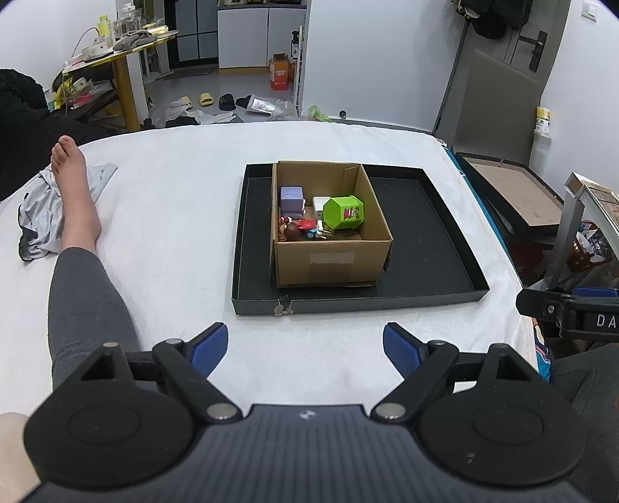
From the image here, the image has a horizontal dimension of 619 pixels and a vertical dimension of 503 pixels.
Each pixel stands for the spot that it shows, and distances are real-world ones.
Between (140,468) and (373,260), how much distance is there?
363 mm

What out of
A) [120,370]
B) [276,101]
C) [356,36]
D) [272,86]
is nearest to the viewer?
[120,370]

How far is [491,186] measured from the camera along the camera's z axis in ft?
2.12

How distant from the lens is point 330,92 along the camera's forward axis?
1.52 m

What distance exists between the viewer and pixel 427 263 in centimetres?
48.3

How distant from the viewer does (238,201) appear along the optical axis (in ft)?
1.80

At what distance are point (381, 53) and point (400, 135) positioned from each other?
96.5 cm

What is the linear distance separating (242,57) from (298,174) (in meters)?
2.54

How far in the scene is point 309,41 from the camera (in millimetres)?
1260

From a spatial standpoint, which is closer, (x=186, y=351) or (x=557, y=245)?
(x=186, y=351)

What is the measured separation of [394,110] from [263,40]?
1.53 meters

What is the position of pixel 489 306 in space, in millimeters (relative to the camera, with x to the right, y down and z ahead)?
(318, 87, 431)

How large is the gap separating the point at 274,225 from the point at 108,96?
1495 millimetres

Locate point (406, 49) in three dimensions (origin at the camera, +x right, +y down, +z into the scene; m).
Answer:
(0.558, -1.215, 1.276)

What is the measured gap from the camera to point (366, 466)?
42 mm

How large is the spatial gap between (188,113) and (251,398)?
1.98 metres

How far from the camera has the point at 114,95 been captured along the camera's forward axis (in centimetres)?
109.6

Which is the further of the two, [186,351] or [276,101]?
[276,101]

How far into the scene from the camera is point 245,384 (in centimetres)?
33.7

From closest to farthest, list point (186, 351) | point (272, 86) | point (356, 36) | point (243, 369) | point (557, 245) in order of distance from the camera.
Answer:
point (186, 351) → point (243, 369) → point (557, 245) → point (356, 36) → point (272, 86)

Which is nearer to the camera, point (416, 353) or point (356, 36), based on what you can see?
point (416, 353)

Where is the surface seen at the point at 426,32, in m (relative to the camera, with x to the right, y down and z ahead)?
(0.669, -1.305, 1.172)

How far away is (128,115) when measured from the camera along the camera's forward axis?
108.4cm
